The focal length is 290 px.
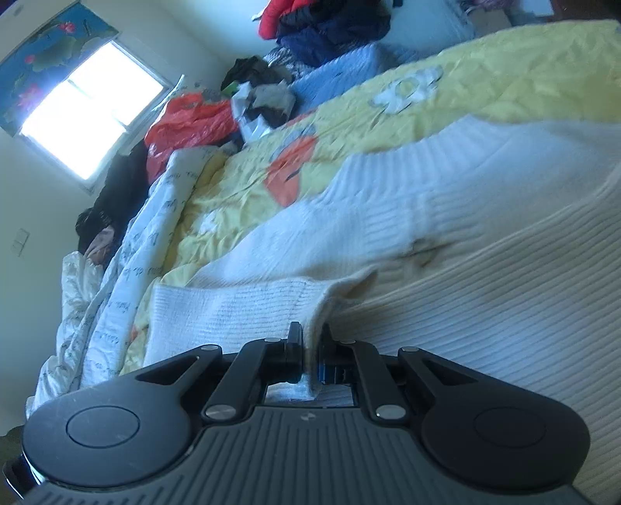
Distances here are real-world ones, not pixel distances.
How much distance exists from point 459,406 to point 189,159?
0.644 meters

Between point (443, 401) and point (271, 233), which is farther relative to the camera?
point (271, 233)

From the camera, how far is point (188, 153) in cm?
58.5

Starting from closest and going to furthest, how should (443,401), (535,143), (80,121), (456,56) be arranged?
(443,401) < (535,143) < (456,56) < (80,121)

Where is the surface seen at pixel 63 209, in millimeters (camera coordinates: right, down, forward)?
(-1637, -348, 1387)

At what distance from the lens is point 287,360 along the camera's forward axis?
9.3 centimetres

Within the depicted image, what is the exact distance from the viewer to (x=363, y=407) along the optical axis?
0.201ft

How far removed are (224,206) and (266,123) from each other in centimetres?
27.9

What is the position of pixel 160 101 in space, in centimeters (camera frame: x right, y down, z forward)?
(-116.1, -125.2, 178.2)

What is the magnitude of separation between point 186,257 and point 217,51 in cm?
251.1

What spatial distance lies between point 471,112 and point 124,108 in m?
2.325

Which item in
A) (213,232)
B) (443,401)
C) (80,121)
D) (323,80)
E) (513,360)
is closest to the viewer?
(443,401)

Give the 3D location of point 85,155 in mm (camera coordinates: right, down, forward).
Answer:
(-1560, -742, 1474)

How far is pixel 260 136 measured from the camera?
0.573 meters

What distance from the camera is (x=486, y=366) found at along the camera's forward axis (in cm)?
11.7

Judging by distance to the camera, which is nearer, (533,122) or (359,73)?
(533,122)

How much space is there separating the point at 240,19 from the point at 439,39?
160.6 centimetres

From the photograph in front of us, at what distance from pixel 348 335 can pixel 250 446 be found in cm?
12.5

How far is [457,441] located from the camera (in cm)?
4.4

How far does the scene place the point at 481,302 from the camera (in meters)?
0.135

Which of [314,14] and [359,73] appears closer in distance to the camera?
[359,73]

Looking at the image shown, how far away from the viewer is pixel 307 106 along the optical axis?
583 mm

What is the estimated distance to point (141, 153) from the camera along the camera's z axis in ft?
2.734
